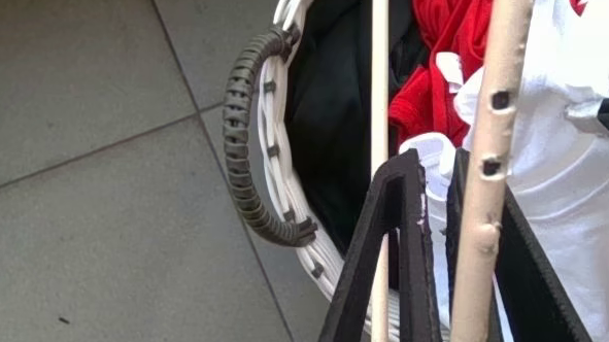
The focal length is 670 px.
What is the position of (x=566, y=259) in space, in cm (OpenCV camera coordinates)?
(15.3, 5.2, 37.9)

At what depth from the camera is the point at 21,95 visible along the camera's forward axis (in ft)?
2.253

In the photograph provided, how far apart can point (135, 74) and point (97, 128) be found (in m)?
0.066

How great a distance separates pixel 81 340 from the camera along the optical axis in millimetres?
696

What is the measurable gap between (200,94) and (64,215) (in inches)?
7.13

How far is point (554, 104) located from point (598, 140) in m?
0.031

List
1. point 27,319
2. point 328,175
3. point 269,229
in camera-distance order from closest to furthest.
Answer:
point 269,229, point 328,175, point 27,319

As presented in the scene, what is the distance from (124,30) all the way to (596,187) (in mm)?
505

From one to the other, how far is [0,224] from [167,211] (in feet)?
0.511

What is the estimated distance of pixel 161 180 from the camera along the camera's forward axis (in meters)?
0.709

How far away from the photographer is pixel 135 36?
70.6cm

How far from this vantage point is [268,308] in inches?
28.67

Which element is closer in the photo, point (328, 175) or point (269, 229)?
point (269, 229)

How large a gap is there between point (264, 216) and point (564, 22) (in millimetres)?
203

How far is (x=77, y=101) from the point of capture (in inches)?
27.41

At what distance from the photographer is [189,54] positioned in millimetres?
715

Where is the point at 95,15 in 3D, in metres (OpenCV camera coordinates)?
(-0.205, -0.153, 0.699)

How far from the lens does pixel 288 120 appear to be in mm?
443

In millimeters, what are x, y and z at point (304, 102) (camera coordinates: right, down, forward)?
(1, -44, 441)

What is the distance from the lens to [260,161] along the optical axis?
1.595 feet

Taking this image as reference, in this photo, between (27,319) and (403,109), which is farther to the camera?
(27,319)

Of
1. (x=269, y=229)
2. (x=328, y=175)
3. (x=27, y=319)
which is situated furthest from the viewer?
(x=27, y=319)

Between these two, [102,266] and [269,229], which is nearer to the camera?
[269,229]
